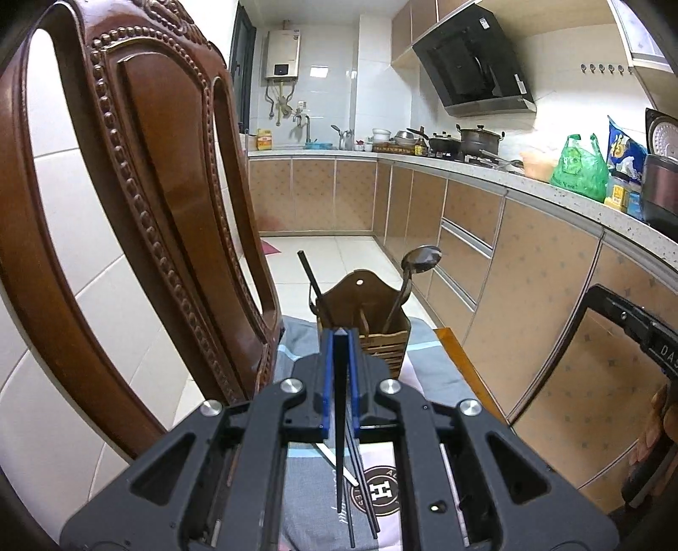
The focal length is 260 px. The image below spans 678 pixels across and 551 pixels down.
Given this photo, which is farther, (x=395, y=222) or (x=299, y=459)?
(x=395, y=222)

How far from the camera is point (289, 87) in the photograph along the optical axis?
7.167 feet

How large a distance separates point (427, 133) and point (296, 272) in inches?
68.21

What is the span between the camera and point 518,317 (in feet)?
2.262

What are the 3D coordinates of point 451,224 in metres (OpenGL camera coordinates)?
(0.513, 0.205, -1.108)

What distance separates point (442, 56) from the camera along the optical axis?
122.9cm

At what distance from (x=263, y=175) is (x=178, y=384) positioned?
185.7 cm

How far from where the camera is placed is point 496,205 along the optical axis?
781 mm

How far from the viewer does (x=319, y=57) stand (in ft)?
6.726

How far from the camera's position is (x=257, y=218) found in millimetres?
2307

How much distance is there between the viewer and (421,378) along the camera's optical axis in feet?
1.451

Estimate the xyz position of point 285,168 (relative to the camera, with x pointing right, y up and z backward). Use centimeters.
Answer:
(-46.9, 87.6, -212.9)

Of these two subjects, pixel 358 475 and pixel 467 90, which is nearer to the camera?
pixel 358 475

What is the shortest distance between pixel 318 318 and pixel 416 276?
121.1 cm

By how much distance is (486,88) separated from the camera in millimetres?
1115

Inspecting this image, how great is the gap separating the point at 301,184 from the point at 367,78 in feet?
4.063

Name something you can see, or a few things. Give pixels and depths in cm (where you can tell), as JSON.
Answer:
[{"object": "brown utensil holder", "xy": [369, 326]}, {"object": "metal ladle", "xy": [418, 263], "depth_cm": 38.0}, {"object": "dark chopstick", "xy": [340, 424]}, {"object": "black chopstick", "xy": [312, 276]}, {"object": "carved wooden chair", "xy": [140, 178], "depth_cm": 14.7}, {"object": "kitchen counter", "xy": [530, 180], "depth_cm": 58.3}]

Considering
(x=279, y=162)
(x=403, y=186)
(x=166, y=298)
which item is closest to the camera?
(x=166, y=298)
